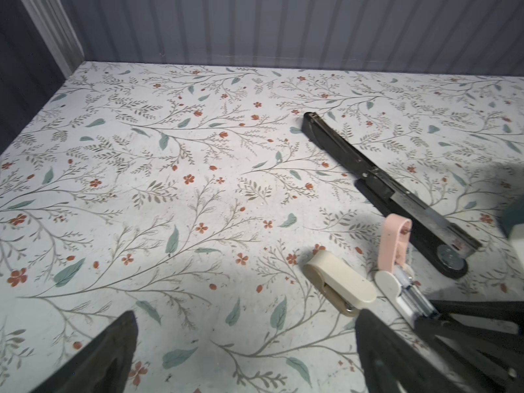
> If the long black stapler seen at (373, 180) is the target, which direction of camera turn would worsen the aim, right or left?
left
> If a tag for the gripper must sit beside it facing the small beige stapler seen at (339, 282), should it go on the gripper's right or left side?
right
> Which border of the frame, left or right, lies furthest from the long black stapler seen at (373, 180)?
left
> Compared with the small beige stapler seen at (339, 282), does the long black stapler seen at (373, 180) have more room between it and the photo's bottom edge?
yes
